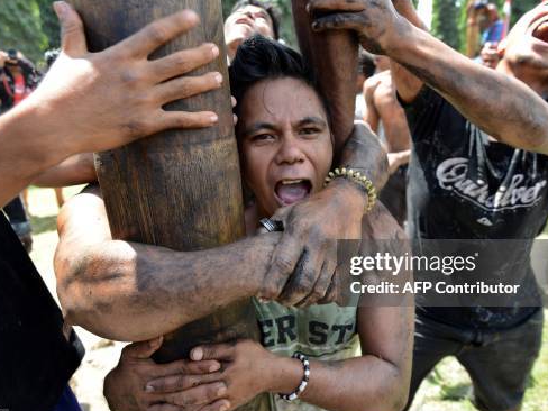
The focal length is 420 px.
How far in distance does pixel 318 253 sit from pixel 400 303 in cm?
62

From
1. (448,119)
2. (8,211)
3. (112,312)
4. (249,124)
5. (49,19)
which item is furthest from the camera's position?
(49,19)

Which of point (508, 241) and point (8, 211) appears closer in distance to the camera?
point (508, 241)

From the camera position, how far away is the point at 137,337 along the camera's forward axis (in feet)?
3.37

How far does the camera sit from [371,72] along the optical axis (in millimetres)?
5682

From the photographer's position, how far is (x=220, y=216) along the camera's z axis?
1106 mm

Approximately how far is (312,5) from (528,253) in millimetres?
2057

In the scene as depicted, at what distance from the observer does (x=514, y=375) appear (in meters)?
2.56

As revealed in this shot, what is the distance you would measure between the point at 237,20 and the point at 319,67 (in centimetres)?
288

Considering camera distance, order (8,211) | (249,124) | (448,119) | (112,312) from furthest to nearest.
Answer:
(8,211) → (448,119) → (249,124) → (112,312)

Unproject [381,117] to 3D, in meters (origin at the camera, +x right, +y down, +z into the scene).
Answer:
(1.13, -0.93, 4.43)

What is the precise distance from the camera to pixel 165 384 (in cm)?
114

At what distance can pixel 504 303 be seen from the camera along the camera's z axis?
246 cm

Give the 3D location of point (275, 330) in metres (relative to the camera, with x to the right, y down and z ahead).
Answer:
(0.01, 0.46, 1.56)

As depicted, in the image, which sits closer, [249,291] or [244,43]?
[249,291]

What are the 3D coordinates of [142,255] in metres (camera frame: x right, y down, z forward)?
(-0.32, 0.12, 1.02)

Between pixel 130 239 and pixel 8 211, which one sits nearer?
pixel 130 239

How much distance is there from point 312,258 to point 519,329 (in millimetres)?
2051

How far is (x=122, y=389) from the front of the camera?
1204 mm

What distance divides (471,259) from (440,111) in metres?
0.88

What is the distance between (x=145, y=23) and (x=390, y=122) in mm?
3743

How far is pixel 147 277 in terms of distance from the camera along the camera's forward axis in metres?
0.99

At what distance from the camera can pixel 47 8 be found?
109ft
